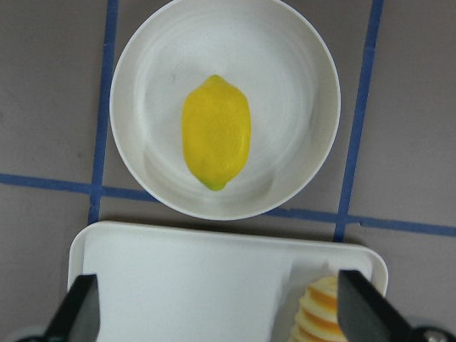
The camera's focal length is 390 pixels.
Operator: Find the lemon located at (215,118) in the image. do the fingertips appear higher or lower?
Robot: lower
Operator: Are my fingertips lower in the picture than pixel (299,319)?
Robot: no
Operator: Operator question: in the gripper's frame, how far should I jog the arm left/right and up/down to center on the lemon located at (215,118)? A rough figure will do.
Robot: 1 centimeter to the right, then 6 centimeters up
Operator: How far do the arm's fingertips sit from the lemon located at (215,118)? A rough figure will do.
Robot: 17 centimeters
